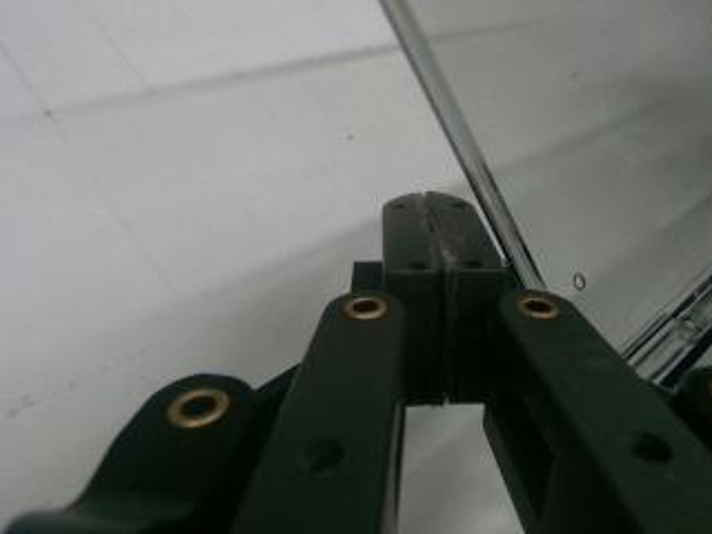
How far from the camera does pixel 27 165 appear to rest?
140 mm

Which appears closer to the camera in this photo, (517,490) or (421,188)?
(517,490)

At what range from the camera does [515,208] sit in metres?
0.173

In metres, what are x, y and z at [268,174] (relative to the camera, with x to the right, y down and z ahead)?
(-0.027, -0.029, 0.156)

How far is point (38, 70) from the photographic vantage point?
162 mm

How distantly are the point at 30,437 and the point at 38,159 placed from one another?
0.079m

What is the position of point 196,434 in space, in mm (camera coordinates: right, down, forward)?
(-19, 20, 58)

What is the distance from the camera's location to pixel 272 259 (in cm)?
13.8

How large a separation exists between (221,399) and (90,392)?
6.0 centimetres

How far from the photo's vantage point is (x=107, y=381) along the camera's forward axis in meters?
0.111

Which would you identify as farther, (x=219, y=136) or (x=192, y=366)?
(x=219, y=136)

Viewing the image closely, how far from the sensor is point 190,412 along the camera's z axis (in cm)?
6.4

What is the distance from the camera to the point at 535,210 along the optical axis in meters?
0.174

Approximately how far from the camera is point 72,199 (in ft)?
0.447

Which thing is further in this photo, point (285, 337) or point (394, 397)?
point (285, 337)

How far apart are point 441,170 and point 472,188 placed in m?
0.013

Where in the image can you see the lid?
[650, 145]

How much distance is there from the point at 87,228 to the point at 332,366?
0.097 meters
